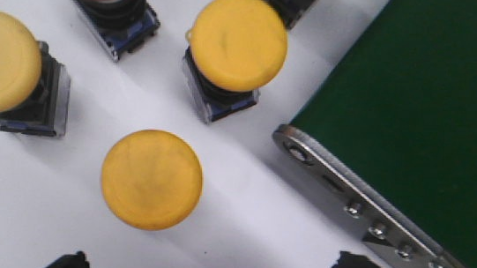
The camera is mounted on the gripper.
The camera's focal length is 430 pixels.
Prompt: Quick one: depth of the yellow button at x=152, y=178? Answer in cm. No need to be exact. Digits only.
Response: 16

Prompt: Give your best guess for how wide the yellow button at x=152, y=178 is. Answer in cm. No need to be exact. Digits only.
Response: 4

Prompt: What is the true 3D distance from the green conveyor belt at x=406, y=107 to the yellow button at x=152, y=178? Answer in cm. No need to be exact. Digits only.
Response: 11

